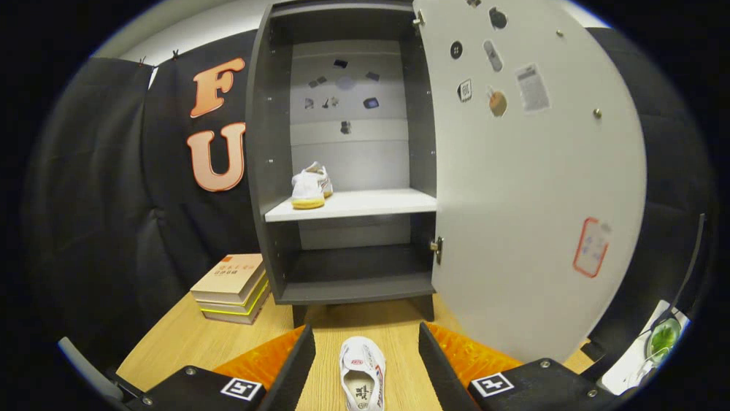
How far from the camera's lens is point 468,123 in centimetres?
30.4

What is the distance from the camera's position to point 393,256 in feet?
2.031

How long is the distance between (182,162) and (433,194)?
3.120 feet

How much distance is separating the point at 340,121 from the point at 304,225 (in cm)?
36.3

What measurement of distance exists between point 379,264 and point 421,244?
0.124 m

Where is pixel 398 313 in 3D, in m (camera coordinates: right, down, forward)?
(0.084, 0.307, 0.537)

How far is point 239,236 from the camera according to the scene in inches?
33.67

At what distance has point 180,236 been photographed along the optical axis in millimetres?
806

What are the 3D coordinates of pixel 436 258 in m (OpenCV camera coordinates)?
(0.140, 0.116, 0.444)

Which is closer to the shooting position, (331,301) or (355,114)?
(331,301)

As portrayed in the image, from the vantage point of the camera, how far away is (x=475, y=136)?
292 mm

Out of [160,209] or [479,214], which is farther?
[160,209]

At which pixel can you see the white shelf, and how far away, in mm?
(357, 204), 478 mm

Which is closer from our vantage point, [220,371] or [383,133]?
[220,371]

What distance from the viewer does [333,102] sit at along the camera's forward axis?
2.120ft

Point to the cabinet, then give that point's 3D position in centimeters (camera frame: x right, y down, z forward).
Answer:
(346, 154), at (-5.3, -16.9, 67.3)

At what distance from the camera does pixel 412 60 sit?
53.1 cm

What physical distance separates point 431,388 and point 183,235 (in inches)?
42.18

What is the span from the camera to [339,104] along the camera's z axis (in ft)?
2.128

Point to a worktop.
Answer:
(196, 340)
